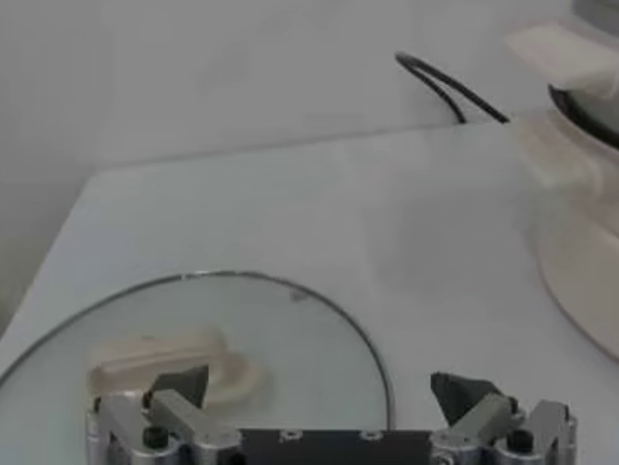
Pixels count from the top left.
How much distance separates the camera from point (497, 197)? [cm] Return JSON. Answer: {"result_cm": 53.8}
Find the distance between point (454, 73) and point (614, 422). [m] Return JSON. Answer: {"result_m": 0.429}
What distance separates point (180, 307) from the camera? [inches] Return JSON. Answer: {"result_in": 17.2}
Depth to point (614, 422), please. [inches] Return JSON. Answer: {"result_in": 13.0}
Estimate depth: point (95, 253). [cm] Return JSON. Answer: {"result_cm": 52.1}
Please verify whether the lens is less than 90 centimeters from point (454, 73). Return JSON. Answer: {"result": true}
